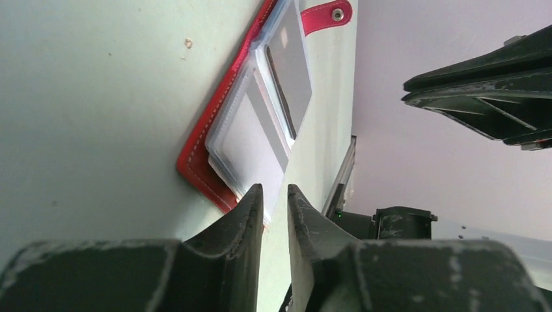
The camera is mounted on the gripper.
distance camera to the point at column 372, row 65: 63.1 cm
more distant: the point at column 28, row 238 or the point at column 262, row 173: the point at column 262, row 173
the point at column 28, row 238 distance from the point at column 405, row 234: 42.1 cm
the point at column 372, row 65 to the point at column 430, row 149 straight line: 24.1 cm
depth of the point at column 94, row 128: 8.1 cm
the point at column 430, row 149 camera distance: 66.1 cm
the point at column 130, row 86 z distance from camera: 9.1 cm
